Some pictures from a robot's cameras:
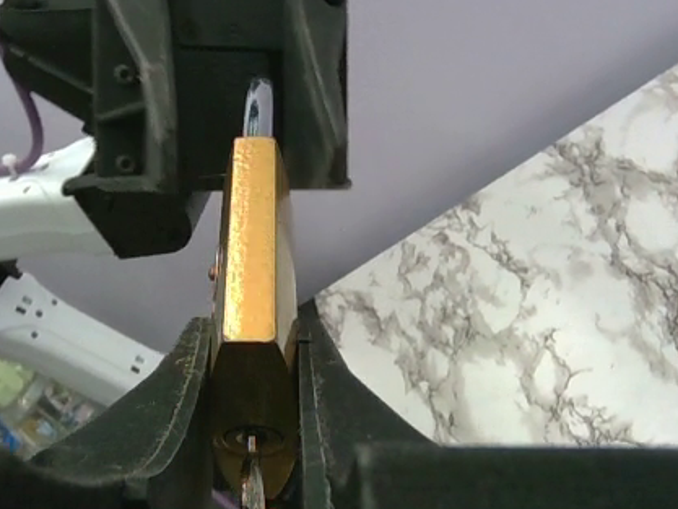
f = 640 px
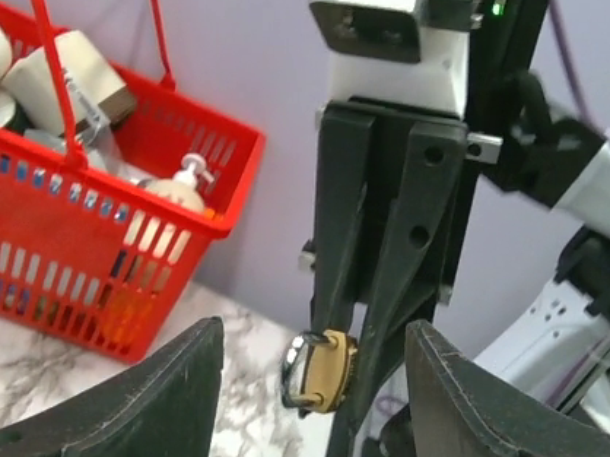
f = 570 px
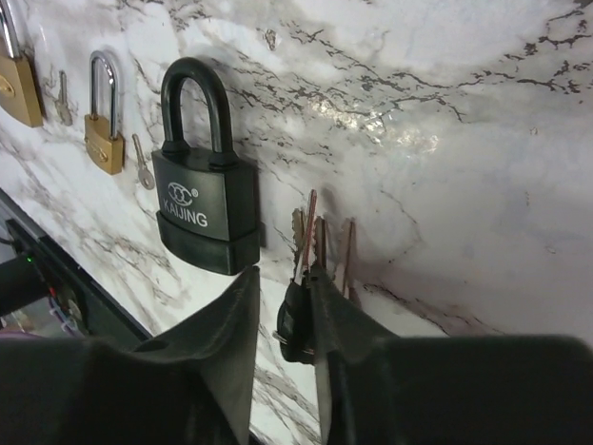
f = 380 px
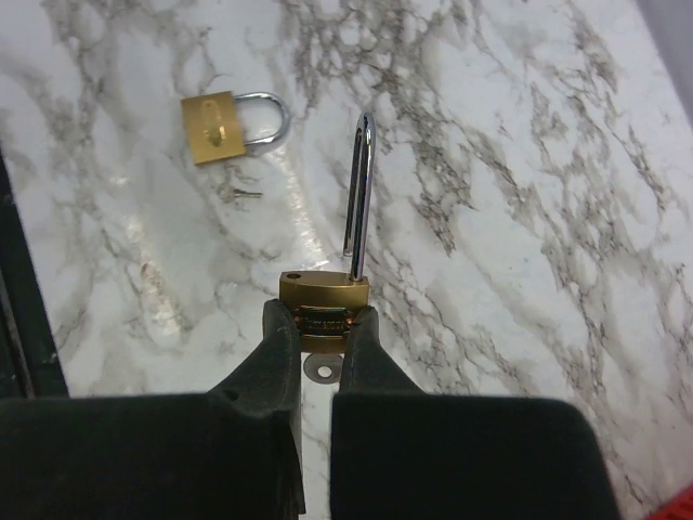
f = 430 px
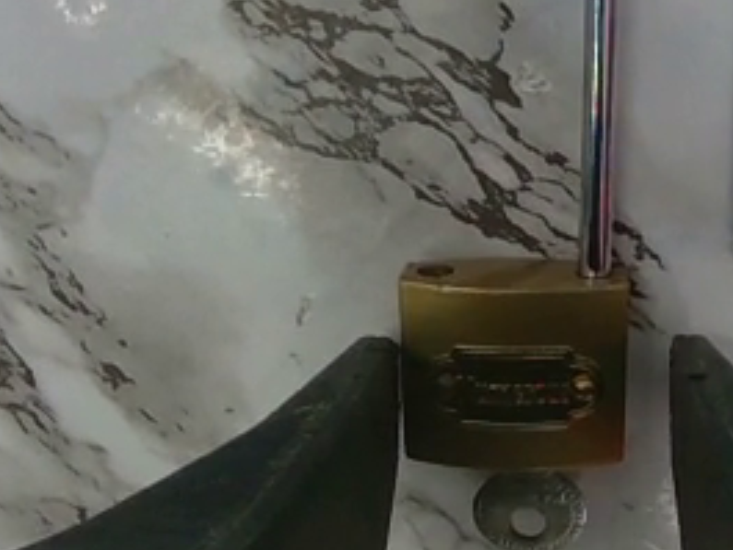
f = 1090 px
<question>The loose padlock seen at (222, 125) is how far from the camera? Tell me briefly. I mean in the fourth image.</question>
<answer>Maybe 15.9 inches.</answer>
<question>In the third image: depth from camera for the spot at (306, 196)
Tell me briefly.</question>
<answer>I'd estimate 6.0 inches.</answer>
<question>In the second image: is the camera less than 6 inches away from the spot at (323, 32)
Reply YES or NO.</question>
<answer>NO.</answer>
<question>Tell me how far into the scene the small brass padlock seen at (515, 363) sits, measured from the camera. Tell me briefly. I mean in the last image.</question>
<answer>The small brass padlock seen at (515, 363) sits about 5.6 inches away.</answer>
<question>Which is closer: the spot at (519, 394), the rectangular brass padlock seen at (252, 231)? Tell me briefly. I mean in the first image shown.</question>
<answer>The rectangular brass padlock seen at (252, 231) is closest.</answer>
